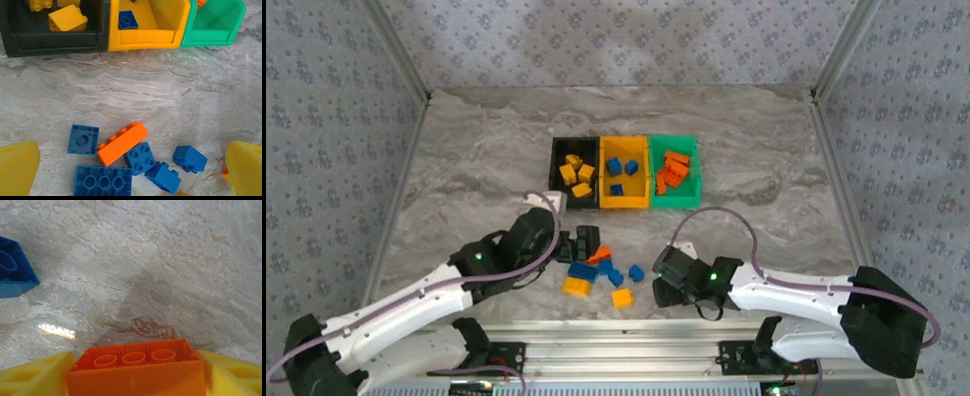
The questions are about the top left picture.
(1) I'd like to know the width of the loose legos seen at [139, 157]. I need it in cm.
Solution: 3.4
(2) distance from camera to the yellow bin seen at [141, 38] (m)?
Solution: 0.269
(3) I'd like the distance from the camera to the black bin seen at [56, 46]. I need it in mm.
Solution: 229
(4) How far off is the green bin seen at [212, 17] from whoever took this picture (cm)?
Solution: 37.0
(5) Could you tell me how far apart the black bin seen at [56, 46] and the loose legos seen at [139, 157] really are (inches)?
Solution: 6.8
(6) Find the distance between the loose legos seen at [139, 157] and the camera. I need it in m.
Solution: 0.231
